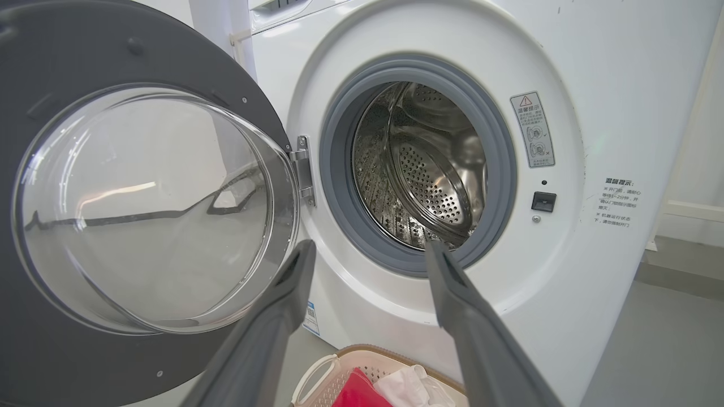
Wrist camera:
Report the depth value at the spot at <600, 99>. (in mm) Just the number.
238

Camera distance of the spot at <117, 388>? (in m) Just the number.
0.295

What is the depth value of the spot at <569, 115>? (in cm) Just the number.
26.4

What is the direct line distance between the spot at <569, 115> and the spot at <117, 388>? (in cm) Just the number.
55.5

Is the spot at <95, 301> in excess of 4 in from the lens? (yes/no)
yes

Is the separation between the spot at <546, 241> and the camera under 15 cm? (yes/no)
no

